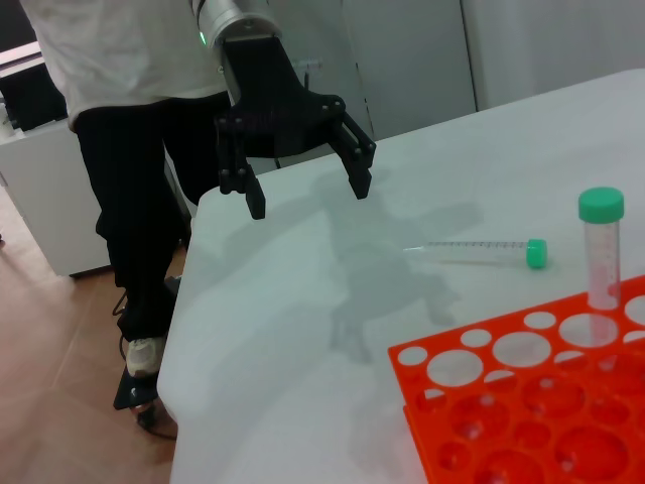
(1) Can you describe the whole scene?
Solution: A white table holds a red rack with round holes of different sizes, with one green-capped tube standing upright in it and another lying on the tabletop. A black gripper reaches in from above and casts a shadow on the table. Behind it stands a person in a light top and dark trousers, with pale cabinets in the background and a brownish floor.
(2) How far is pixel (x=57, y=255) from where the picture was taken?
Solution: 8.6 feet.
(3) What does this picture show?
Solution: A black robot gripper hangs over a white table that holds two green-capped tubes and a red rack with round holes, while a person stands nearby.
(4) Now find how far pixel (x=600, y=99) is from the person at pixel (x=131, y=152).
Solution: 3.1 feet.
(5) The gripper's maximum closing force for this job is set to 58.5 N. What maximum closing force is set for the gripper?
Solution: The maximum closing force is set to 58.5 N.
(6) Estimate depth: the person at pixel (x=131, y=152).
Solution: 4.3 feet.
